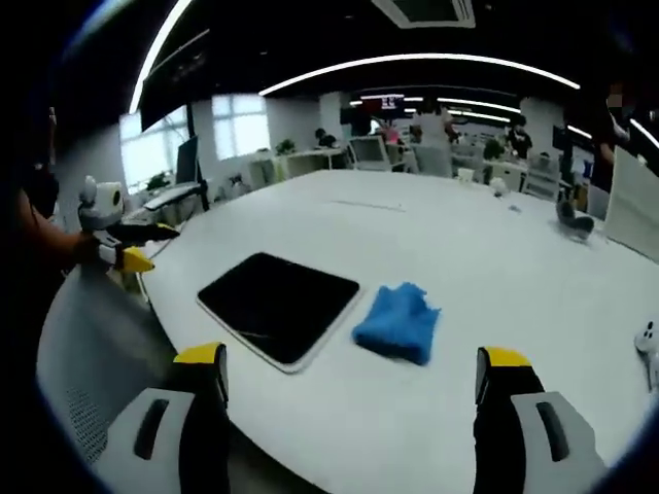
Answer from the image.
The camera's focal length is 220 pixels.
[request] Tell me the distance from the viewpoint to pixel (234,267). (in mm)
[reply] 370 mm
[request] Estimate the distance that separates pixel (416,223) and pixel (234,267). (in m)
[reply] 0.413 m
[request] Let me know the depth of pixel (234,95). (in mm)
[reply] 3928 mm
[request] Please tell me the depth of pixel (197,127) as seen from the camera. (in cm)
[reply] 347.0 cm
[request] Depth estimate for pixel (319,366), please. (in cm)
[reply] 19.9 cm
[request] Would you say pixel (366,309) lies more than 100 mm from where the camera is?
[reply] Yes
